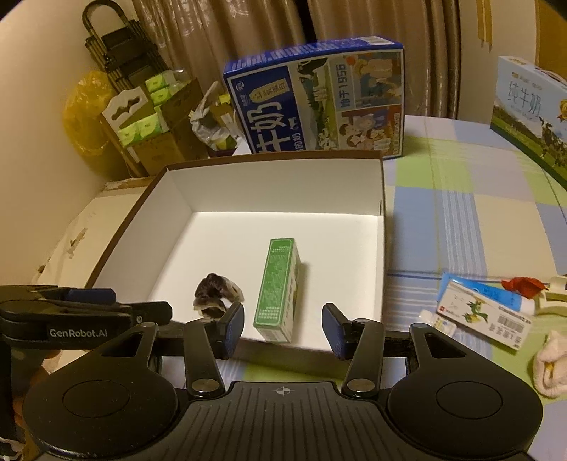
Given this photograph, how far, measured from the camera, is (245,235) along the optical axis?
1.343 feet

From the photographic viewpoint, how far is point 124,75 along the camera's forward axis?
3.827 feet

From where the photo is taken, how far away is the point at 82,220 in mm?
1167

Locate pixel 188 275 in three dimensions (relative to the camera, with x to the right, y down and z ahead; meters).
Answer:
(-0.142, 0.049, 0.388)

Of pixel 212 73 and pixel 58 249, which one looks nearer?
pixel 58 249

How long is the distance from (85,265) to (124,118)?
74.9cm

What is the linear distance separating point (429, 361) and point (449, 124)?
63.7 centimetres

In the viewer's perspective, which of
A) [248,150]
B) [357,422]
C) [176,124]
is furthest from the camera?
[176,124]

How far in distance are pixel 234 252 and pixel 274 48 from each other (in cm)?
133.0

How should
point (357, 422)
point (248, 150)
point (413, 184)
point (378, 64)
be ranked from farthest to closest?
1. point (248, 150)
2. point (413, 184)
3. point (378, 64)
4. point (357, 422)

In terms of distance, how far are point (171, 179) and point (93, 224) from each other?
105.1 cm

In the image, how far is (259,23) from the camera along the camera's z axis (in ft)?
3.532

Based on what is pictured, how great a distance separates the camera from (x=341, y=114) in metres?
0.374

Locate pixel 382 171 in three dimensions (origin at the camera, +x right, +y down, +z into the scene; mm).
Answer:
(122, -85, 289)

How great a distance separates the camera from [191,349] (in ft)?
0.237

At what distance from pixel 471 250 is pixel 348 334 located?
317 millimetres

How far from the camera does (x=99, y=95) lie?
0.976m

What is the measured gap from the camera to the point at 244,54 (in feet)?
4.063

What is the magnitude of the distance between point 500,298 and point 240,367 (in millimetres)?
331

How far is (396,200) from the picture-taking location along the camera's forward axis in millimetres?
382

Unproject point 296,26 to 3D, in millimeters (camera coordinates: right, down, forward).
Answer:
(86, -1117, 1022)

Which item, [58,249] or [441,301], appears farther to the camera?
[58,249]

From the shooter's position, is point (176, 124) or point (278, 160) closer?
point (278, 160)
